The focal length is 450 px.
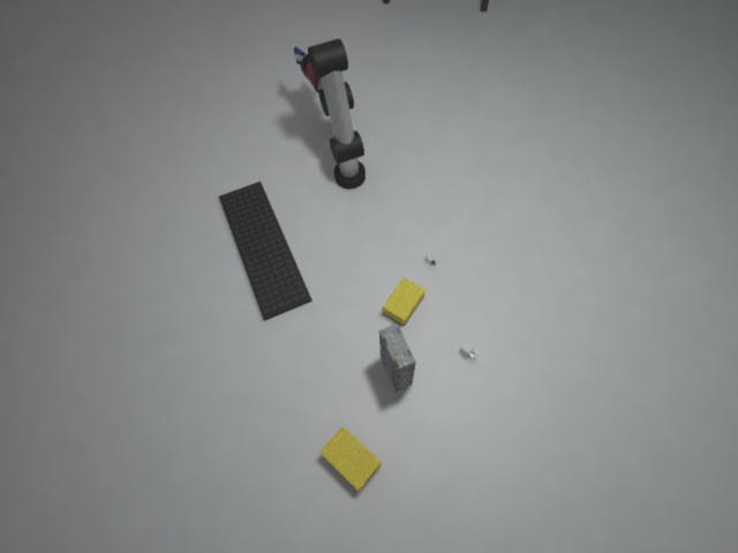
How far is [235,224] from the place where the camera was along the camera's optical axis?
1.261 meters

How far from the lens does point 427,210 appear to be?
1280 millimetres

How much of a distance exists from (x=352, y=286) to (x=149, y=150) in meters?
0.828

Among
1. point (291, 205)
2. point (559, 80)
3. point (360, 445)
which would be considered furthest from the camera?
point (559, 80)

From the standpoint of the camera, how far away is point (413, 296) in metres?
1.105

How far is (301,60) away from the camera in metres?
1.271

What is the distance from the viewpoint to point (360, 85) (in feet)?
5.068

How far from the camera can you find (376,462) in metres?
0.929

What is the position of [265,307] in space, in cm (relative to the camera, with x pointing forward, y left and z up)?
(113.4, 26.0, -7.7)

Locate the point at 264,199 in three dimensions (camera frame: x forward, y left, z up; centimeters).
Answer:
(129.9, 30.1, 22.1)

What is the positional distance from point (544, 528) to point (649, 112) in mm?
1277

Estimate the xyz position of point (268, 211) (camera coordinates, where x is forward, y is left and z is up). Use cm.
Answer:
(128.1, 28.7, 18.5)

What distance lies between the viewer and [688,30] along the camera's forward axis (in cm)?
161.9

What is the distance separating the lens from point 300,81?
61.75 inches

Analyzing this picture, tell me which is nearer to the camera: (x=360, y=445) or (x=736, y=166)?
(x=360, y=445)

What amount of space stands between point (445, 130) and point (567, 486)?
103.9cm

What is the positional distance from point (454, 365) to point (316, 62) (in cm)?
77.7

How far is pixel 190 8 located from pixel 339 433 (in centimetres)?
177.2

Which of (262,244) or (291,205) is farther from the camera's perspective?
(291,205)

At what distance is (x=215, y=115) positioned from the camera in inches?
59.10

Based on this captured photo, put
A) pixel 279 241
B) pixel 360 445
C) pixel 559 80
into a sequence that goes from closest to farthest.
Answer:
pixel 360 445, pixel 279 241, pixel 559 80

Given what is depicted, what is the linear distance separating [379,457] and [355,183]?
29.31 inches
